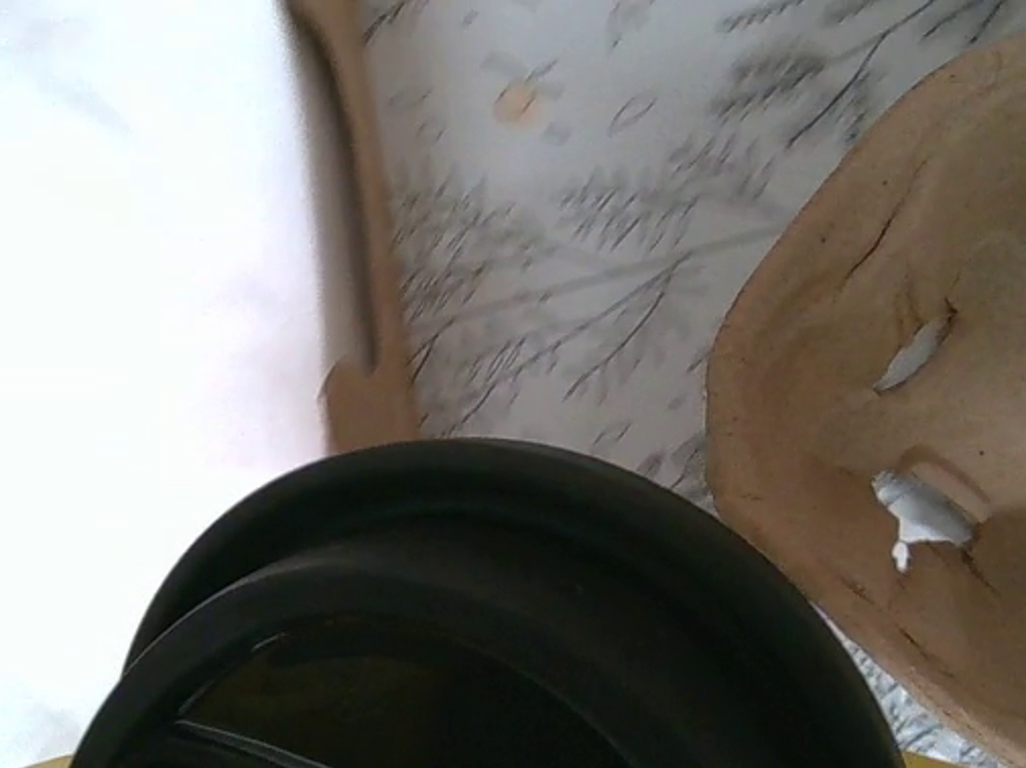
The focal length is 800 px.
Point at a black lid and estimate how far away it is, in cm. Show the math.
Position in the image: (466, 706)
Edges: (104, 708), (876, 708)
Apparent size = 876 - 104 = 772 px
True size ≈ 7.0 cm
Depth = focal length × true size / apparent size = 800 × 7.0 / 772 = 7.3 cm
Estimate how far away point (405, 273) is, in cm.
20.3
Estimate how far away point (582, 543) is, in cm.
7.0
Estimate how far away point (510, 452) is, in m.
0.07
